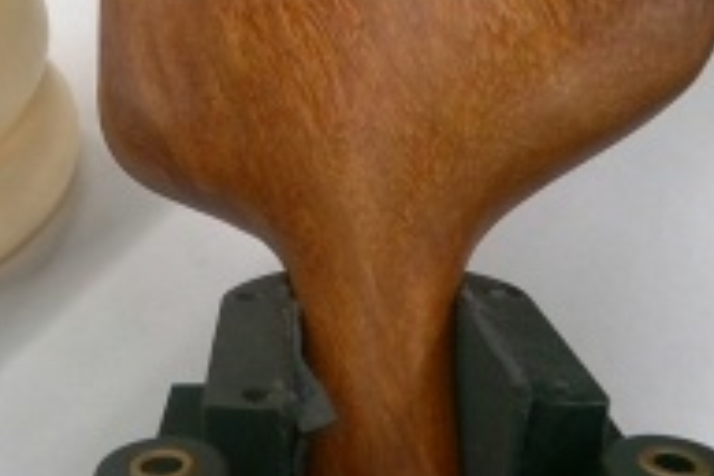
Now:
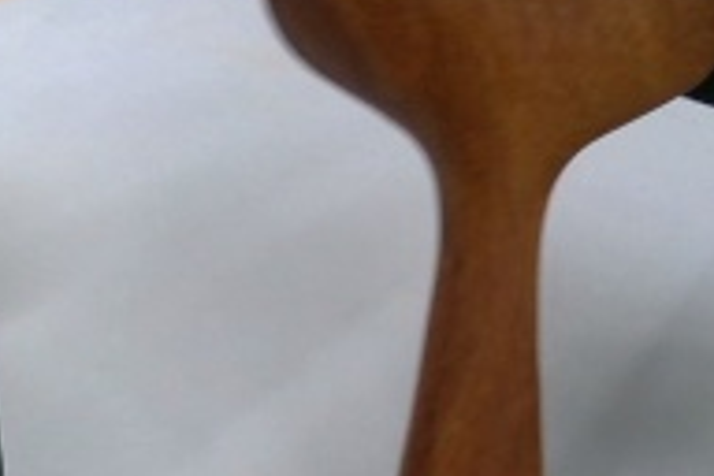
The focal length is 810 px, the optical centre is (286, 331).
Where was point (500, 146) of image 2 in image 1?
moved
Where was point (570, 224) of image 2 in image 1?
out of view
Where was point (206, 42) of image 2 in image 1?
out of view
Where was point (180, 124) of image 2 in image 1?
out of view
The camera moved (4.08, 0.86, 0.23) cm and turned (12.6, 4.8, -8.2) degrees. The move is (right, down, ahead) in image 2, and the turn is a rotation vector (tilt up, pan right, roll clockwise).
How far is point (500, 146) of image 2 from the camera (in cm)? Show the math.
In image 1: it moved, so can't triangulate
Depth ≈ 12.8 cm
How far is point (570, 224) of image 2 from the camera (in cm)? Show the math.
In image 1: out of view, so can't triangulate
Depth ≈ 32.5 cm
